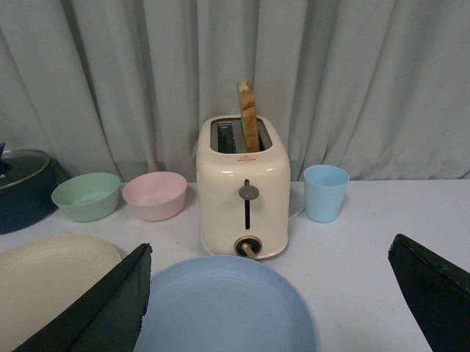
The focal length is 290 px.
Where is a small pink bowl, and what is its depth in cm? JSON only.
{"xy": [156, 194], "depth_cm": 59.2}
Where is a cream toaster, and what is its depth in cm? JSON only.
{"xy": [244, 186], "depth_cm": 35.3}
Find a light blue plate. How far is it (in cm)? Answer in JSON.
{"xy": [225, 303], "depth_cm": 37.0}
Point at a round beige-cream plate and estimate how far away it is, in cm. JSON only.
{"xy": [46, 273], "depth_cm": 42.0}
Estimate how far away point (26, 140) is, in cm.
57.7
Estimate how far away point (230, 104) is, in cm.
53.1
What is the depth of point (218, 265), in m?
0.41
